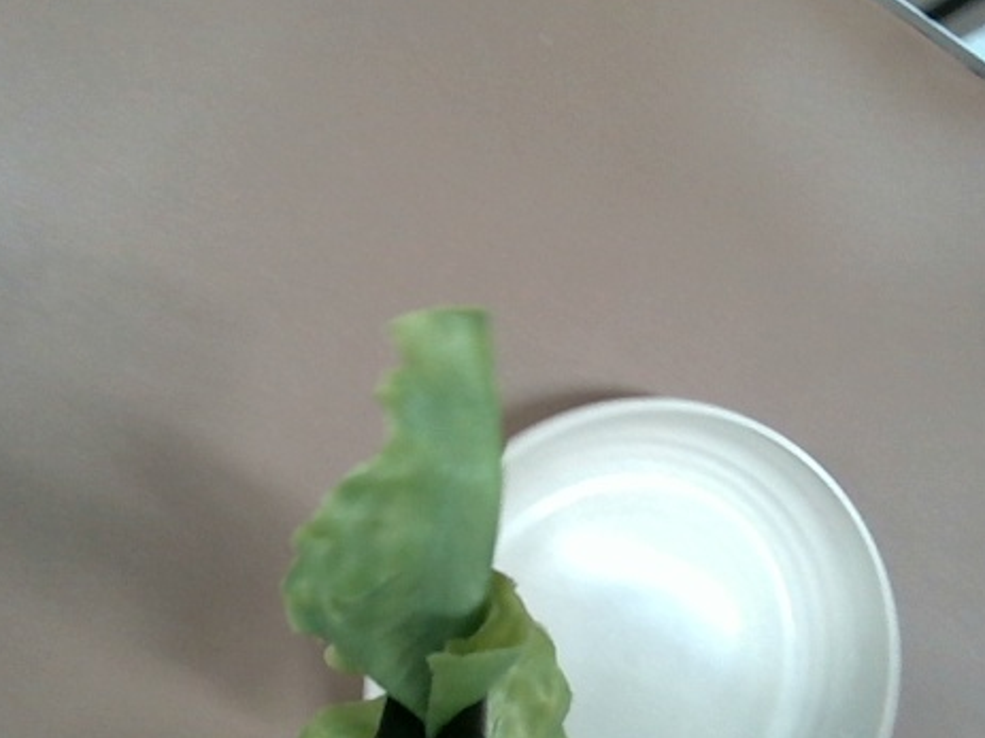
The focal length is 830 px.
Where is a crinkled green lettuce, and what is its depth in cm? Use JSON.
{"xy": [392, 579], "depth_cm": 14.8}
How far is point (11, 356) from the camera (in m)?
0.26
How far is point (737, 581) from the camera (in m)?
0.31
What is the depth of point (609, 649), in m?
0.30
